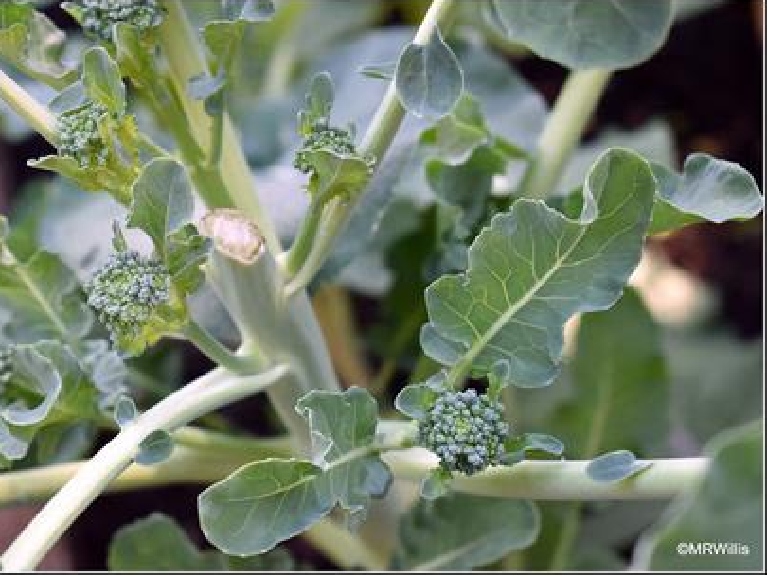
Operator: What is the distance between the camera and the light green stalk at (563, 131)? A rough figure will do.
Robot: 93 centimeters, roughly.
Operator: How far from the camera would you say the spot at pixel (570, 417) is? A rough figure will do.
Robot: That's 96 centimeters.
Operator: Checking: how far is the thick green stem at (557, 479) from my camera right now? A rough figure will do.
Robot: It's 69 centimeters away.
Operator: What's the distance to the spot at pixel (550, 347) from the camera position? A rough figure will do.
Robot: About 69 centimeters.
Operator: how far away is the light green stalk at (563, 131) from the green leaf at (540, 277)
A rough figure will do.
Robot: It comes to 25 centimeters.
